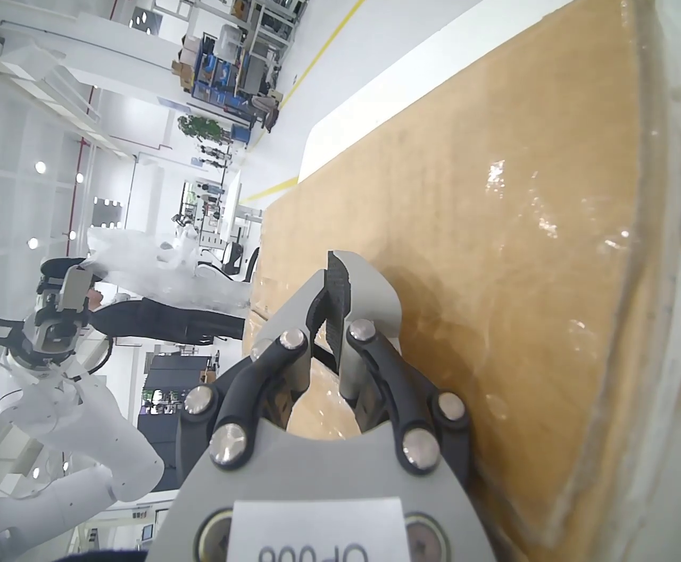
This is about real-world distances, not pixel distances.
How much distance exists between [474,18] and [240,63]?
562.8 centimetres

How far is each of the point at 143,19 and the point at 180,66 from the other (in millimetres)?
1162

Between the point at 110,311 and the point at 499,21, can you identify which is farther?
the point at 110,311

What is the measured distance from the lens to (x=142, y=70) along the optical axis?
185.44 inches

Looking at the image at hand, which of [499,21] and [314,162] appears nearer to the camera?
[499,21]

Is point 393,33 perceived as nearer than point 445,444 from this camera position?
No

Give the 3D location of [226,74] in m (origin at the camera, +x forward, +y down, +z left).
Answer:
(4.733, -3.787, 2.060)

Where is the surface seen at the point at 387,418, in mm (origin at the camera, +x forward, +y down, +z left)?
(68, 40, -15)

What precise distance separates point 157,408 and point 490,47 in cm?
604.6

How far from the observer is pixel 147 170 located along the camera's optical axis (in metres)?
6.281

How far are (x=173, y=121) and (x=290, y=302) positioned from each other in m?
7.960

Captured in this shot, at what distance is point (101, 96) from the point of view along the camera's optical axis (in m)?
5.523

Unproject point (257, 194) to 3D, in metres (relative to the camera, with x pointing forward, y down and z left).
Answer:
(4.172, -1.244, 1.242)

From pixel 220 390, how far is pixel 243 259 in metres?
4.573

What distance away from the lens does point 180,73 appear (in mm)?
4851

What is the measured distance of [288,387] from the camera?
0.266 ft

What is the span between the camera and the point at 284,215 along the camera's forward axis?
23.2cm

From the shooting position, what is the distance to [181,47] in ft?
15.778

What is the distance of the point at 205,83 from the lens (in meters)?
4.924

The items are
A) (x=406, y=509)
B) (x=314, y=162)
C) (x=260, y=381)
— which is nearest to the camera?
(x=406, y=509)

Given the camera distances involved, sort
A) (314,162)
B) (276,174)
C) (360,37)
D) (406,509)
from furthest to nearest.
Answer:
(276,174) → (360,37) → (314,162) → (406,509)

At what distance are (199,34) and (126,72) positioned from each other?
160.9 cm

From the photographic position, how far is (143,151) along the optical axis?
6.248m
